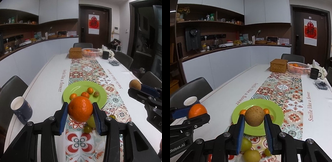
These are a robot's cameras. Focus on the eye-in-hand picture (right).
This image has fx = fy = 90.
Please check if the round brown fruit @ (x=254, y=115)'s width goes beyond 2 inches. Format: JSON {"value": false}
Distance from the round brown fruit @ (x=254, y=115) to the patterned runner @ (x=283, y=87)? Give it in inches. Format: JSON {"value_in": 22.0}
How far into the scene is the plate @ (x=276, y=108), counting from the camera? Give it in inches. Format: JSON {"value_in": 16.3}
